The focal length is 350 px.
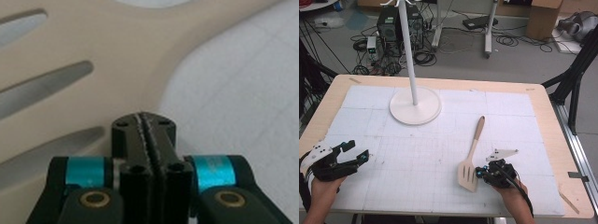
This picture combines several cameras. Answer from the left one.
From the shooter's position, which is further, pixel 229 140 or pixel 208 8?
pixel 208 8

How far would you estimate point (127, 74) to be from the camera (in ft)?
0.372

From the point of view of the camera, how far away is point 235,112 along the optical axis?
12.0 cm

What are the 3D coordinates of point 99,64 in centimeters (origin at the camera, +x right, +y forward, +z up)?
(-1.7, 11.7, 1.6)

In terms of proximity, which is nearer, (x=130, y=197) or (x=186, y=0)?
(x=130, y=197)

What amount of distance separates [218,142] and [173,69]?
29mm

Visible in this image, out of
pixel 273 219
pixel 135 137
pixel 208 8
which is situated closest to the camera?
pixel 273 219

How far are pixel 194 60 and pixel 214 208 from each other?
0.072 meters

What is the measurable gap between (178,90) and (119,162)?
48mm

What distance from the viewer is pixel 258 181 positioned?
110 millimetres

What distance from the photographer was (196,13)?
135mm

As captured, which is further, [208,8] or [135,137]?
[208,8]

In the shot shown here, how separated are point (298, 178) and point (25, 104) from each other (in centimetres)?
9.1

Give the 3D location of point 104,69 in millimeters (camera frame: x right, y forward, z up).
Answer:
(-15, 116, 14)

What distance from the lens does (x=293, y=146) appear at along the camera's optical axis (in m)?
0.115

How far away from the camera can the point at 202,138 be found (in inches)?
4.56

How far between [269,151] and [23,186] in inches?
2.99

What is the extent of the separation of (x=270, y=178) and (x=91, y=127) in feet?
0.186

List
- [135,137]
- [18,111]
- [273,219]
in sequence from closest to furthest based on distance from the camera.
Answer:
[273,219] → [135,137] → [18,111]

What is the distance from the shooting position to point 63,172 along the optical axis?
0.082 metres

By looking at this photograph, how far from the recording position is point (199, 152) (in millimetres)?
114

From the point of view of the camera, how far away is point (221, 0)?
0.137 meters

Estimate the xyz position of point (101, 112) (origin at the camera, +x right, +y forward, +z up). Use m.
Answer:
(-0.015, 0.107, 0.000)
